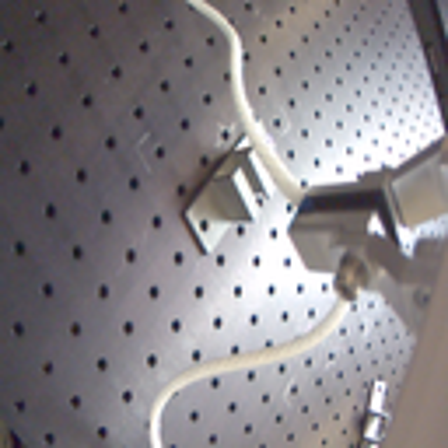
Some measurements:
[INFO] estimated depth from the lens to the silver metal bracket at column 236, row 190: 244 mm
